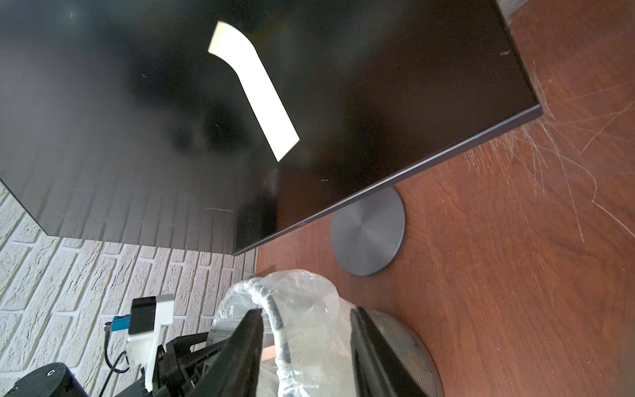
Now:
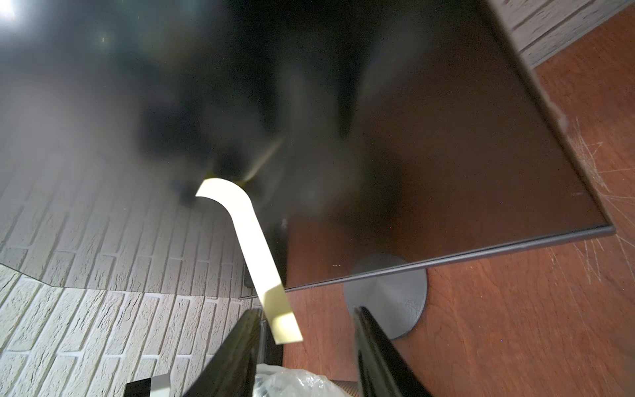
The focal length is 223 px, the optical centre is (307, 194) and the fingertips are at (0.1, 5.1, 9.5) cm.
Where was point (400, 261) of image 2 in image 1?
[374, 182]
